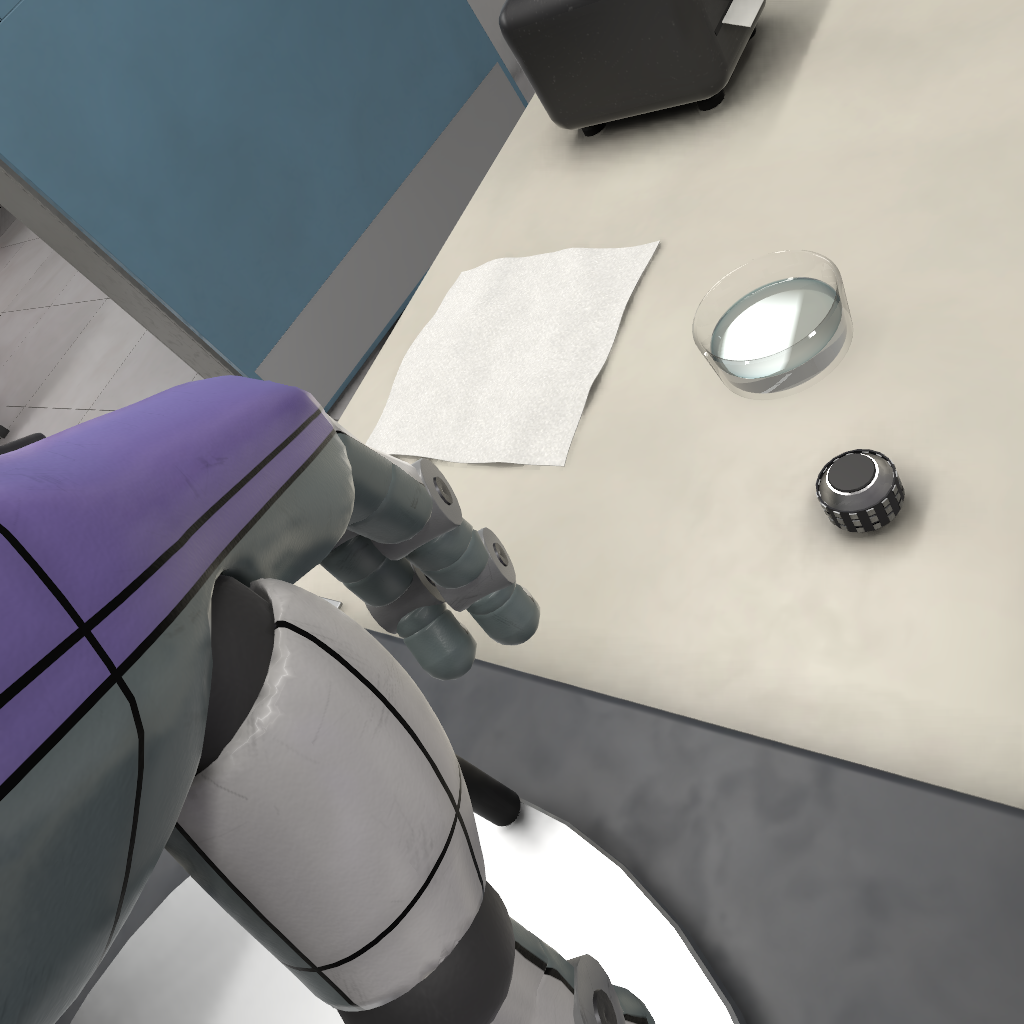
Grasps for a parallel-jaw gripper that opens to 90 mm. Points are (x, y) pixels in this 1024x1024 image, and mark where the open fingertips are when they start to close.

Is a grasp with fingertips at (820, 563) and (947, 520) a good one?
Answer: No

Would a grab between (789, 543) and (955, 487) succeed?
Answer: Yes

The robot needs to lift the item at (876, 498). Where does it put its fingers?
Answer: [[804, 522], [923, 474]]

